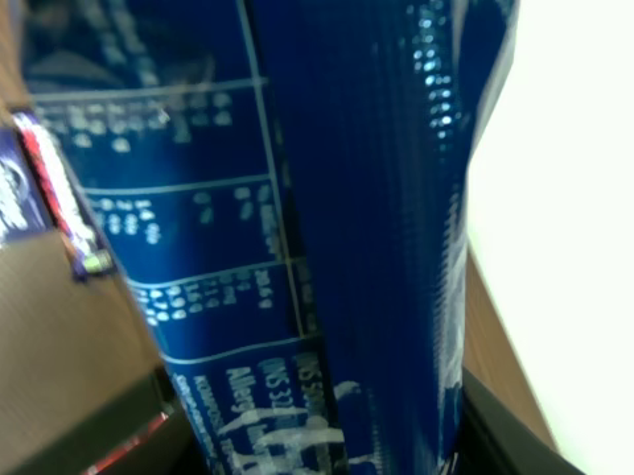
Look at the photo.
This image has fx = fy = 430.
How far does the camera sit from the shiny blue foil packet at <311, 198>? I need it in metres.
~0.052 m
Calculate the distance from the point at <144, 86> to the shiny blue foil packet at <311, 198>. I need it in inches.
~0.8 in
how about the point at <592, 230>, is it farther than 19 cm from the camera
Yes
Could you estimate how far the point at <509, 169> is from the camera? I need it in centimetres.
~43.1 cm
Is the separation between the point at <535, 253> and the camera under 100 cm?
Yes
